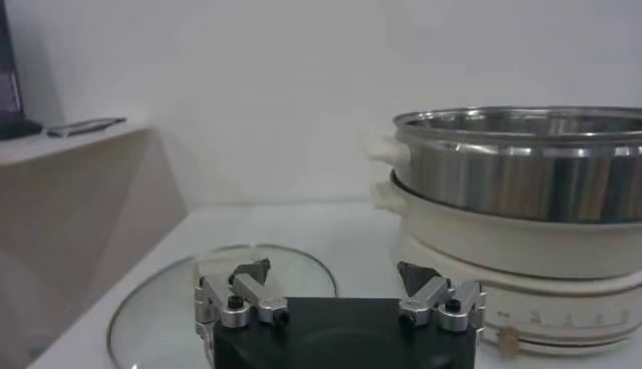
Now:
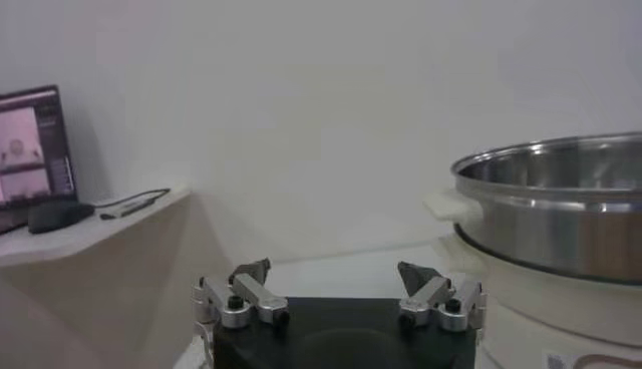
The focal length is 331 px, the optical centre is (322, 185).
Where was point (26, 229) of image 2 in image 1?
out of view
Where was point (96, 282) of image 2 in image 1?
[45, 209]
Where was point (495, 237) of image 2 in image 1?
[422, 178]
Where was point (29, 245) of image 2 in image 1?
out of view
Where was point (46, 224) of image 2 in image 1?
out of view
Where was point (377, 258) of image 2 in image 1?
[329, 207]
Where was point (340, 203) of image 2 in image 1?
[299, 151]
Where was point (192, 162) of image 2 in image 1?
[151, 95]
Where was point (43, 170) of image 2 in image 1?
out of view
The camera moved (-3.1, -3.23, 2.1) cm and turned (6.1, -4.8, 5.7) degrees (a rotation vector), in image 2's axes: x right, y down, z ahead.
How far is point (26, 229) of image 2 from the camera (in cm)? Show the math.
In image 1: out of view, so can't triangulate
Estimated depth ≈ 55.3 cm
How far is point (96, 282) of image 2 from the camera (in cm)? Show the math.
In image 1: (45, 209)
Lens distortion: small
Corrected for the turn = (45, 209) rotated by (-6.1, 4.8, -5.7) degrees = (90, 267)
Disparity in y = 267 - 282 = -15 px
Pixels from centre = 267 - 185 = 82 px
Depth = (focal length × move down - pixels from centre × move ahead) / disparity = (331 × (-3.23) - 82 × 2.1) / (-15) = (-1069.13 - 172.2) / (-15) = -1241.33 / (-15) = 82.8 cm
